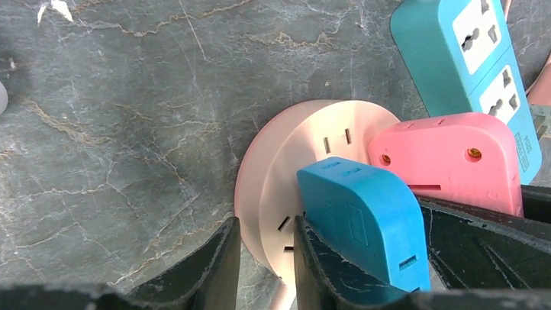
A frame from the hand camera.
### A horizontal scan of the image sees the blue plastic plug located at (362, 205) before the pink plastic plug located at (449, 153). At which edge, right or left, does the scan finish?
right

### To crop the blue plastic plug located at (362, 205) out of the photo while keeping the pink plastic plug located at (449, 153), which edge should you trim from: bottom or top?
bottom

### If a cloth were dragged sideways across the view toward the right, which would be the final one it met, the pink plastic plug located at (449, 153) or the blue plastic plug located at (362, 205)?
the pink plastic plug

### Plotting raw top-origin pixel (x, y) centers on a standard y-up chart, which point sits nearer the chart's bottom, the blue plastic plug located at (362, 205) or the pink plastic plug located at (449, 153)?
the pink plastic plug

